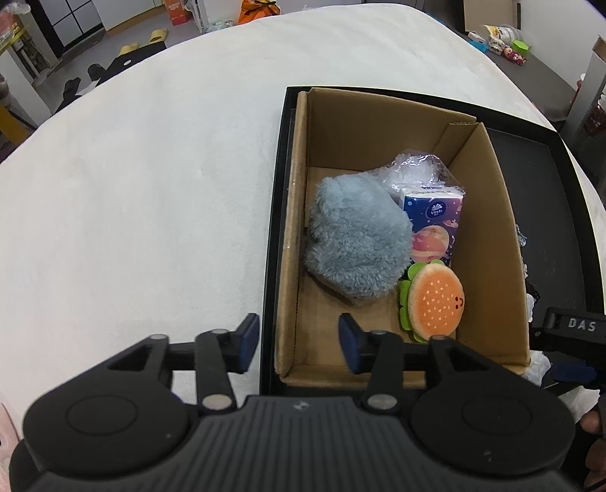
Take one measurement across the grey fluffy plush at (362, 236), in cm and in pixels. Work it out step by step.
True size ≈ 6.5 cm
Opposite edges: (308, 230), (412, 243)
Size in the image = √((412 - 308)² + (243 - 230)²) = 105 px
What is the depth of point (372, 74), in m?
0.325
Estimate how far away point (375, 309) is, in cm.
20.3
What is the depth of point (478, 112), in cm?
26.0
